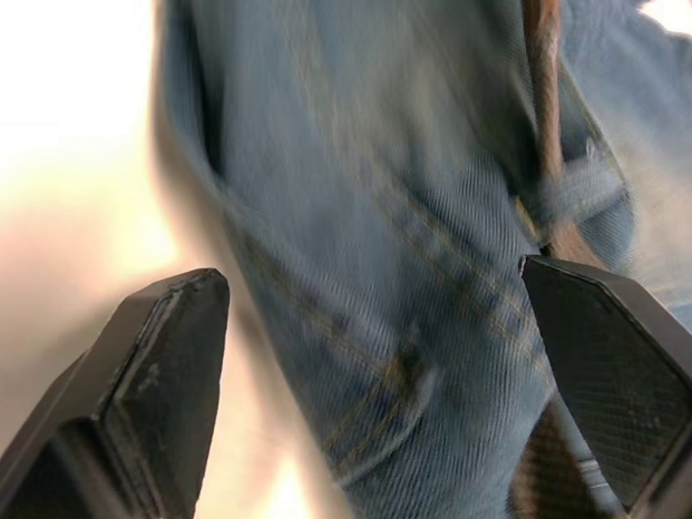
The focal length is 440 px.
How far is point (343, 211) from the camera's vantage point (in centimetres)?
11.6

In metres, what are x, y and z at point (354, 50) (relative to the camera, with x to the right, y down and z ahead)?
(0.003, -0.064, 0.132)

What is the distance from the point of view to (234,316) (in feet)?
0.35

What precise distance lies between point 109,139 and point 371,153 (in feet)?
0.22

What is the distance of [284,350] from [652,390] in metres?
0.07

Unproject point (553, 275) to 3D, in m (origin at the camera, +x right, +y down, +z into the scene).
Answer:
(0.041, 0.003, 0.086)

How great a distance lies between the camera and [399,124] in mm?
130

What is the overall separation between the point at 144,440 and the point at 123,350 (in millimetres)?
13

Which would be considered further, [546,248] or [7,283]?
[546,248]

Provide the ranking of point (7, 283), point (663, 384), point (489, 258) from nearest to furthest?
1. point (663, 384)
2. point (7, 283)
3. point (489, 258)

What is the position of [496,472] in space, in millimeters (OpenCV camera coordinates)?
(36, 51, 105)

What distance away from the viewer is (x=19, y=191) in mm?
89

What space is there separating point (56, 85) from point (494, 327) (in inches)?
4.69

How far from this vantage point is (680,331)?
2.56 inches

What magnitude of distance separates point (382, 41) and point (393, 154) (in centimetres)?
3.9

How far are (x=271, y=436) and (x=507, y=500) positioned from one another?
0.209 ft

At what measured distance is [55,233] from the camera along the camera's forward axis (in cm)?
9.2

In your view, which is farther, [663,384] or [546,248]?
[546,248]

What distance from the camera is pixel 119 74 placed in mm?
104

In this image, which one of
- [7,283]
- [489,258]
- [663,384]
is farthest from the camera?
[489,258]

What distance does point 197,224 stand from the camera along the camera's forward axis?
105 mm

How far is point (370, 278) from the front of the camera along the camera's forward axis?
112mm

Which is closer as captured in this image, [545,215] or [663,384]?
[663,384]
